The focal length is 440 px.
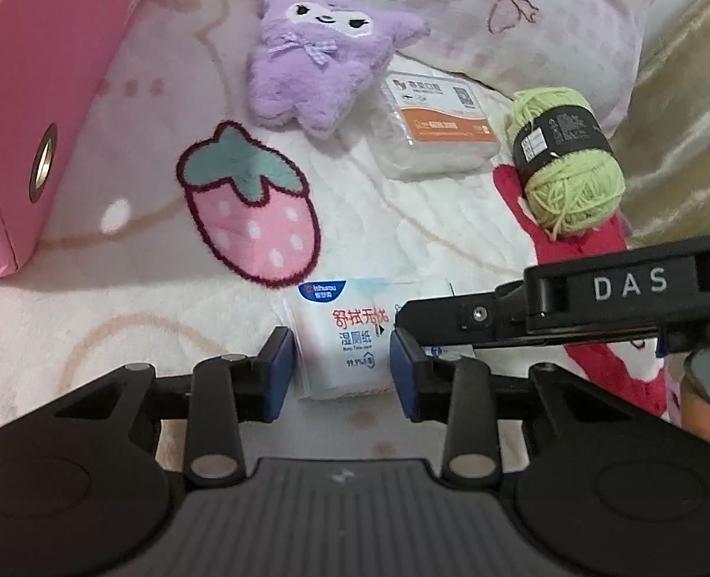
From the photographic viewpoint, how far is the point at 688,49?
1.697 feet

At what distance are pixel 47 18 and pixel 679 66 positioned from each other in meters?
0.860

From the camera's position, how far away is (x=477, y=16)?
0.927 feet

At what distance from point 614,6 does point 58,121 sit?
0.457m

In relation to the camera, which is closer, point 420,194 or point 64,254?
point 64,254

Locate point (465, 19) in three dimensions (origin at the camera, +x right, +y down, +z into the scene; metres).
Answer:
(0.087, -0.202, 0.283)

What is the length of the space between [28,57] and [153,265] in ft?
0.312

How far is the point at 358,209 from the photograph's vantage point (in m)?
0.215

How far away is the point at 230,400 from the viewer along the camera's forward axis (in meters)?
0.086

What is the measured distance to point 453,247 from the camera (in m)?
0.241

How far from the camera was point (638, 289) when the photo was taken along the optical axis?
0.091 m

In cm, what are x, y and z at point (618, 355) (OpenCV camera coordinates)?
(19.3, 5.5, 28.1)

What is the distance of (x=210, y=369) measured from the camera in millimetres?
101

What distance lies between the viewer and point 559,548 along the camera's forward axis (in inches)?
1.80

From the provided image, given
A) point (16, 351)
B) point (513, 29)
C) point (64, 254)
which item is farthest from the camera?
point (513, 29)

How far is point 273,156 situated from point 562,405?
0.553ft

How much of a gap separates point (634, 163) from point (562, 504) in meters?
0.807

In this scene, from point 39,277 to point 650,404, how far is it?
39.2 centimetres

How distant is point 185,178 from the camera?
17.1 cm

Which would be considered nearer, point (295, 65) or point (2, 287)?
point (2, 287)

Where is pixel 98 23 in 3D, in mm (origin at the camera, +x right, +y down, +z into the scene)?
(-88, -88, 111)

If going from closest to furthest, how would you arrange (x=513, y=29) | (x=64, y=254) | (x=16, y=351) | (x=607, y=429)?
1. (x=607, y=429)
2. (x=16, y=351)
3. (x=64, y=254)
4. (x=513, y=29)

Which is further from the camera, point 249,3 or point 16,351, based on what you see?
point 249,3
